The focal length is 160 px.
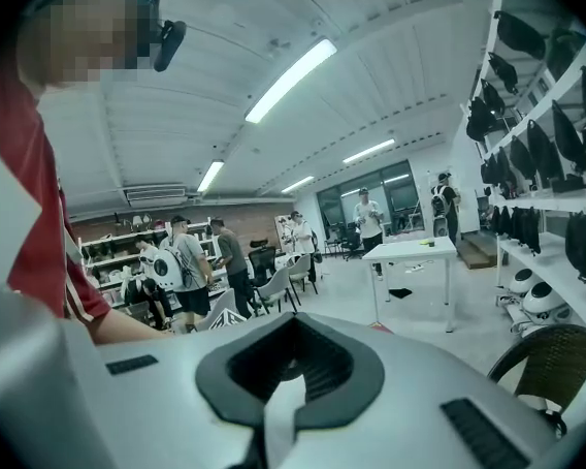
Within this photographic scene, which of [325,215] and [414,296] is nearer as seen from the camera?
[414,296]

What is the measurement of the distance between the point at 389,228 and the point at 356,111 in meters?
3.596

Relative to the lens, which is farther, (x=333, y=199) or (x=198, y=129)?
(x=333, y=199)

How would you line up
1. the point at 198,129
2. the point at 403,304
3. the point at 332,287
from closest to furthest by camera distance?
the point at 403,304 < the point at 198,129 < the point at 332,287

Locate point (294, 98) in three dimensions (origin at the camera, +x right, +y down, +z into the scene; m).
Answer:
(0.006, -1.848, 1.730)

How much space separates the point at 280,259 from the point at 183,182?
2924mm

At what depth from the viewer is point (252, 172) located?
12.230 feet

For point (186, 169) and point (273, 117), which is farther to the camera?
point (186, 169)

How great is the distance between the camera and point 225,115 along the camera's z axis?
5.724ft

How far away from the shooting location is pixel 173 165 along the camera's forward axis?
8.005 ft

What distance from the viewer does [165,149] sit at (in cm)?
193.0

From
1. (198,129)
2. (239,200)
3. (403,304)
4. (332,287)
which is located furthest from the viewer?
(239,200)

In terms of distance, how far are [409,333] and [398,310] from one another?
0.414 m

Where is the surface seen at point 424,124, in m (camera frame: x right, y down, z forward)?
(2.913, -2.498, 2.390)

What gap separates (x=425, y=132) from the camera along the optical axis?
2.736m

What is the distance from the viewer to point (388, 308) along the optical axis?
1.588 metres

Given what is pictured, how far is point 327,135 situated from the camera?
278.7cm

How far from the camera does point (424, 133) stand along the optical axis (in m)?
2.790

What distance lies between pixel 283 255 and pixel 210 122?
8.739 ft

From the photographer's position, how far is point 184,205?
11.745 ft

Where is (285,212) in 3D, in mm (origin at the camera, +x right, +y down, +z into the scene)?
(-272, -776, 5375)

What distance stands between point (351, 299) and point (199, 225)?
11.917 feet

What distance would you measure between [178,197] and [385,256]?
4.121m
